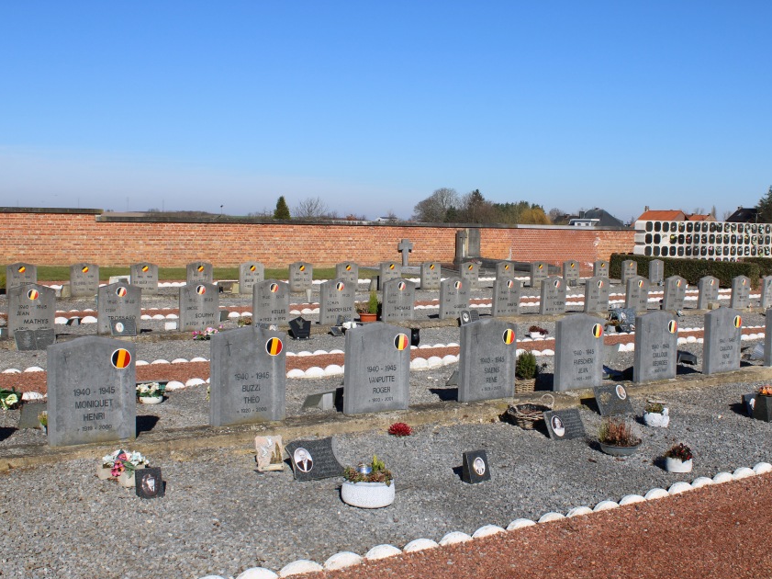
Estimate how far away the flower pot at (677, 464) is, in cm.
805.5
